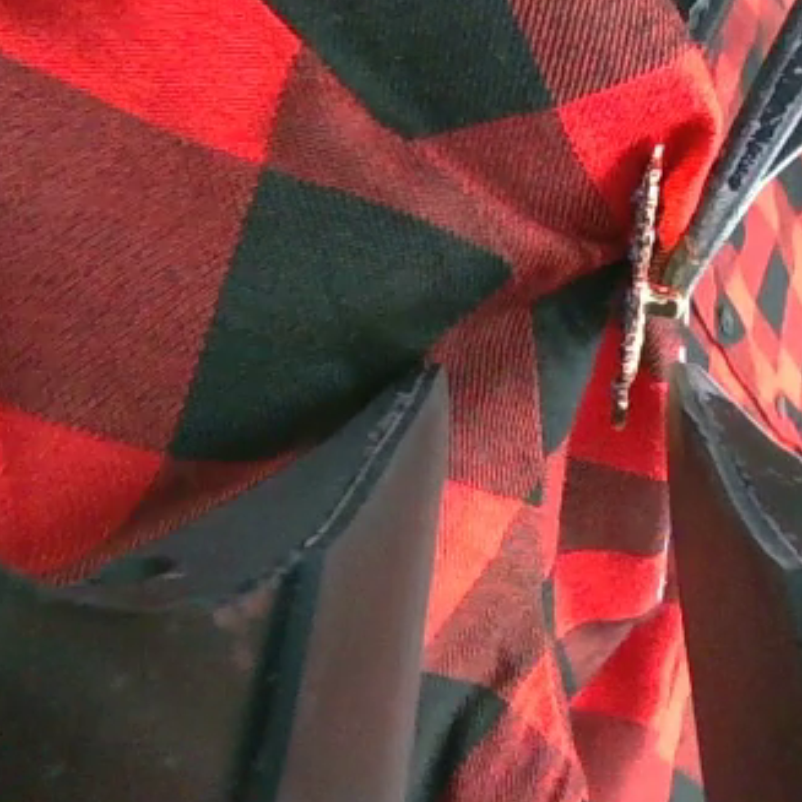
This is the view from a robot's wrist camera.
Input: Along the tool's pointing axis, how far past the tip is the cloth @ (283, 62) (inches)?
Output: 0.7 inches
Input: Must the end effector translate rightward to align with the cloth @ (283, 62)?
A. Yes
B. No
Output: B.
